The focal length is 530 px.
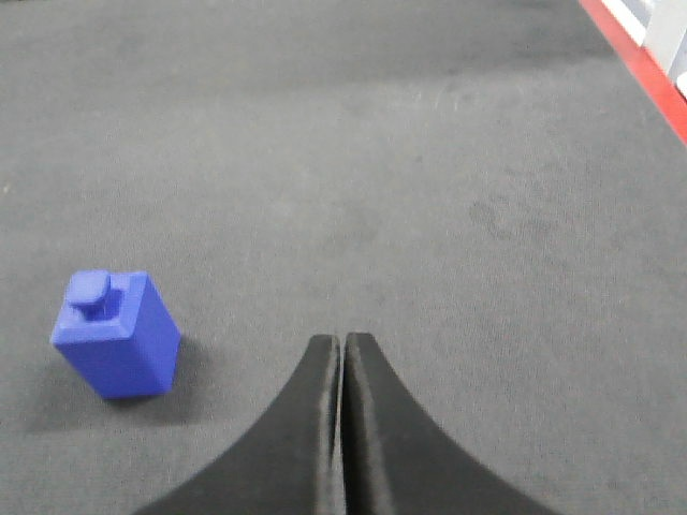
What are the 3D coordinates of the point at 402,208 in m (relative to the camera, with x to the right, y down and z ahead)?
(0.048, -0.026, 0.441)

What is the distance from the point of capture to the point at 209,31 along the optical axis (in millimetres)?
675

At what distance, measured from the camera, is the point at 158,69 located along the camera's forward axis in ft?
2.035

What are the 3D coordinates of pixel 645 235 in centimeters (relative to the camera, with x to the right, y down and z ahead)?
(22.5, -0.3, 40.3)

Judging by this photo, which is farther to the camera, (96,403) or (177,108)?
(177,108)

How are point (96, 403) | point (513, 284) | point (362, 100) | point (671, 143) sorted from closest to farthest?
point (96, 403)
point (513, 284)
point (671, 143)
point (362, 100)

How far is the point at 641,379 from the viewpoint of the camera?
32.7 cm

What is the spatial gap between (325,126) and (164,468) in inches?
13.31

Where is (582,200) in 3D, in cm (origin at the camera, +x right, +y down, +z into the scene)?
(19.2, -3.2, 43.3)

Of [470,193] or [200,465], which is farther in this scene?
[470,193]

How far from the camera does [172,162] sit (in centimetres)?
50.2

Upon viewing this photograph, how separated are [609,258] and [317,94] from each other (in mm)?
327

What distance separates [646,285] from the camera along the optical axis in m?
0.372

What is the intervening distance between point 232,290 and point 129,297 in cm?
9.8

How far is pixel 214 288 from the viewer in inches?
15.63

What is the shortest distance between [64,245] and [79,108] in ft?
0.673

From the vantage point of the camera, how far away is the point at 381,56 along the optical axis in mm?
611

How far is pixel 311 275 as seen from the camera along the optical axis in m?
0.399

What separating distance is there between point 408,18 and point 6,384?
57.3 cm

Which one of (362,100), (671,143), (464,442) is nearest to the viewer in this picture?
(464,442)

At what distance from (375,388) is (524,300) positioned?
303mm

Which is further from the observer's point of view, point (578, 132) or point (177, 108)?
point (177, 108)

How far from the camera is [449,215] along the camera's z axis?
432 mm
